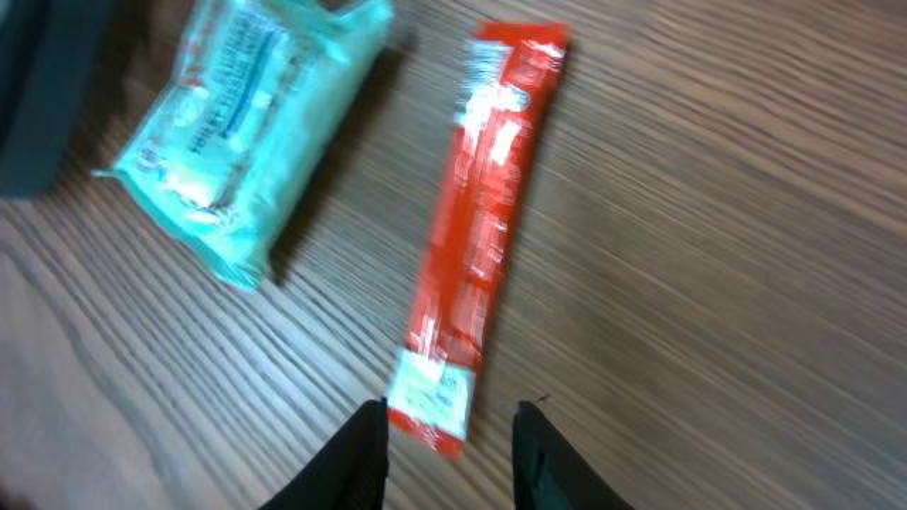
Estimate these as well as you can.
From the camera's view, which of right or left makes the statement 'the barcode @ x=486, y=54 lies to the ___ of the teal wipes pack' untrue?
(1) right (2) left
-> (2) left
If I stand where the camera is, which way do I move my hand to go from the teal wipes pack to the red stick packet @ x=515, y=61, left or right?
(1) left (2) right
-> (2) right
